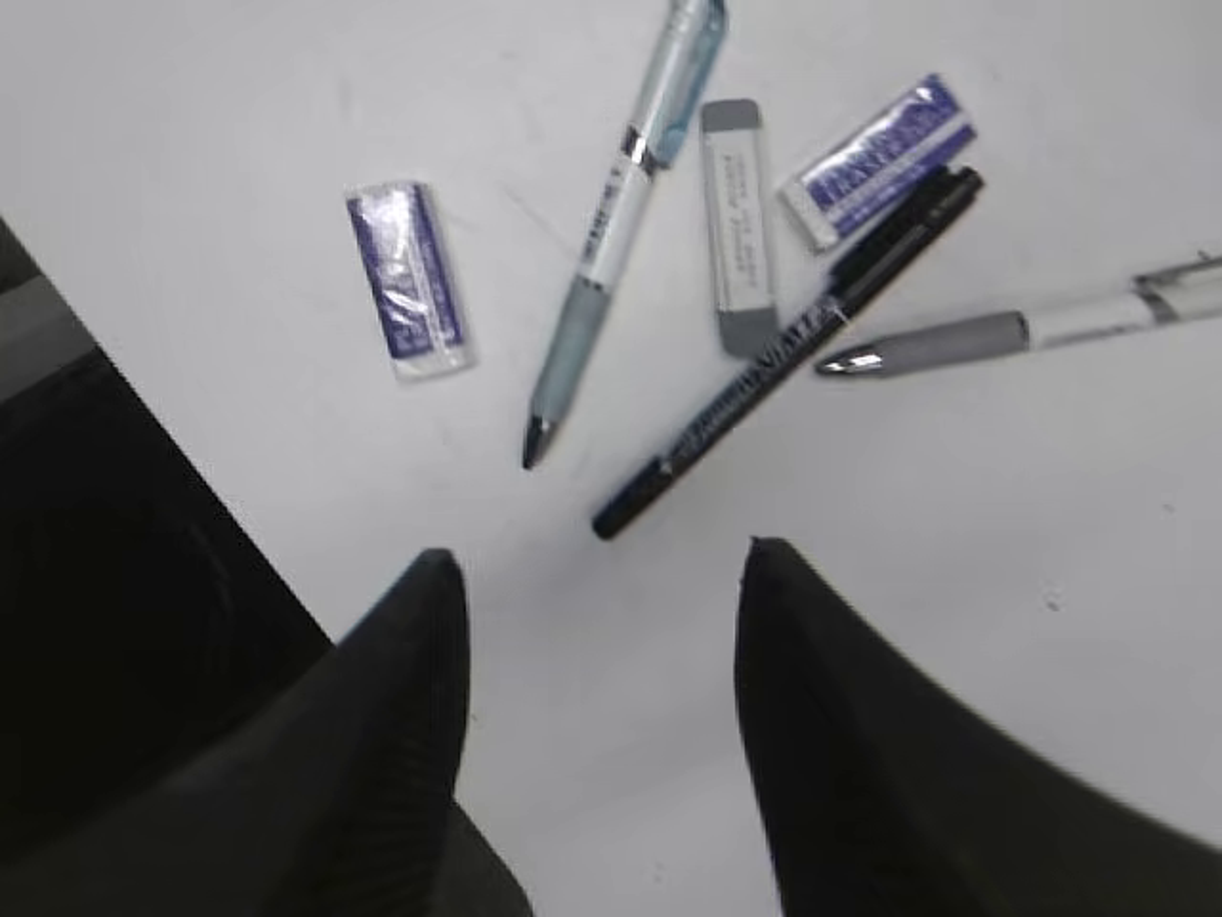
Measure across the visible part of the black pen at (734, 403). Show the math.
Physical span ≈ 13.5 cm
Opposite edges: (600, 538), (968, 170)
Span in the image = √((968 - 600)² + (538 - 170)²) = 520 px
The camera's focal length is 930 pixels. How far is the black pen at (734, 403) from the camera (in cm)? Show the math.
Distance from the camera = focal length × physical span / span in the image = 930 × 13.5 / 520 = 24.1 cm
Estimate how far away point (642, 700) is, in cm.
27.4
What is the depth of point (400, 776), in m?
0.085
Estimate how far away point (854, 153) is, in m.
0.235
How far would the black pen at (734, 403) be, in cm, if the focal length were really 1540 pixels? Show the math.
Distance from the camera = focal length × physical span / span in the image = 1540 × 13.5 / 520 = 40.0 cm
